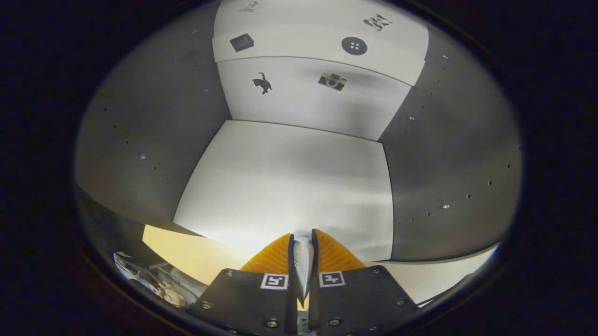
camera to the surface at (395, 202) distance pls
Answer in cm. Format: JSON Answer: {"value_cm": 20.9}
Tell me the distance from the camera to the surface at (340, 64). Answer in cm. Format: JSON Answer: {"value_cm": 17.0}
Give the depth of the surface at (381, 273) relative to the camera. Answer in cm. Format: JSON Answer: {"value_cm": 6.1}
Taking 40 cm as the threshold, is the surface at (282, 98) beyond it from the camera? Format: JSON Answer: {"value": false}
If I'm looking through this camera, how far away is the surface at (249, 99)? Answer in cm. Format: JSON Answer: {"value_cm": 25.7}
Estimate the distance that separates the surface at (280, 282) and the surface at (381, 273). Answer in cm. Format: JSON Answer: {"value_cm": 5.7}
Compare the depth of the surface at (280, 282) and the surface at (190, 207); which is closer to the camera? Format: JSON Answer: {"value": "surface at (280, 282)"}
